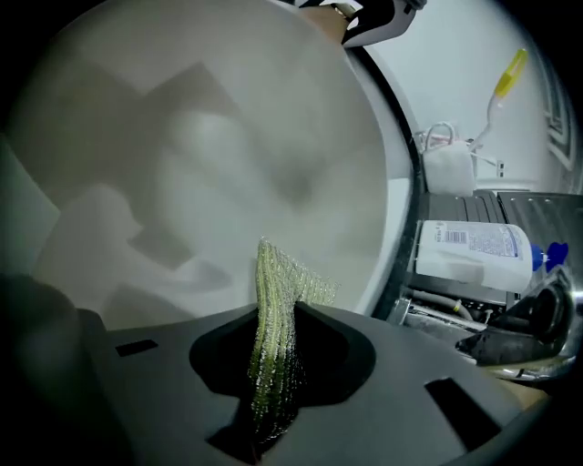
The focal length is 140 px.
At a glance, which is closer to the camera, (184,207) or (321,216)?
(184,207)

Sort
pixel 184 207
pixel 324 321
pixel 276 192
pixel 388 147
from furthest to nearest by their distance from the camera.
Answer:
pixel 388 147
pixel 276 192
pixel 184 207
pixel 324 321

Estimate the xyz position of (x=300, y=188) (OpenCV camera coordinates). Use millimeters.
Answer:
(12, -49, 146)

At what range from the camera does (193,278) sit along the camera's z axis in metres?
0.097

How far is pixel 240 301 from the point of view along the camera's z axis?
0.120 meters

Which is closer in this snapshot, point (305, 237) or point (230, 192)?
point (230, 192)

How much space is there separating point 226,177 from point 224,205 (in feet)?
0.085

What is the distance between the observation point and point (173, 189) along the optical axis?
8.8 centimetres

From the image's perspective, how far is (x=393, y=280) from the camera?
0.101 m

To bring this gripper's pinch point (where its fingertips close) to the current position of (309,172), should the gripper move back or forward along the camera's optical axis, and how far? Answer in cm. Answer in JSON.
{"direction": "forward", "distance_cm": 3.9}

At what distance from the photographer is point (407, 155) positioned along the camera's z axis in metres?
0.165

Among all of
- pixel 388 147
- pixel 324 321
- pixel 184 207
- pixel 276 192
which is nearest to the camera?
pixel 324 321

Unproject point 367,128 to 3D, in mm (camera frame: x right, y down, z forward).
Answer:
(75, -100, 102)

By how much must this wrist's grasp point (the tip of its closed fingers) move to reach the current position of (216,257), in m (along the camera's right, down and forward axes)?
(-0.055, -0.033, 0.002)

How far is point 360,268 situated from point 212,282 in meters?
0.133

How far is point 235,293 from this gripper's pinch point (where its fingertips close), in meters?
0.044

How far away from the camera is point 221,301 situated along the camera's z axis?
11.1 centimetres

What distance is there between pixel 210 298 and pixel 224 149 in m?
0.135

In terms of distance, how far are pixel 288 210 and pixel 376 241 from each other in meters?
0.095

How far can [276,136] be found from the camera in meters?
0.126

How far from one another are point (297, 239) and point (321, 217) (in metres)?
0.035

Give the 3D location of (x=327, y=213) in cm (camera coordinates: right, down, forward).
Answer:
(4.1, -2.1, 14.4)

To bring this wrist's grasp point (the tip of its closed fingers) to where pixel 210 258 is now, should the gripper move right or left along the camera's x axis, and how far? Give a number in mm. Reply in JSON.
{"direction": "left", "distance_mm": 59}

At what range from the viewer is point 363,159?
11.8cm

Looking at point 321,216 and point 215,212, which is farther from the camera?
point 321,216

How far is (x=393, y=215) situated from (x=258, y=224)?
0.541 ft

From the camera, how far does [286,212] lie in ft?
0.462
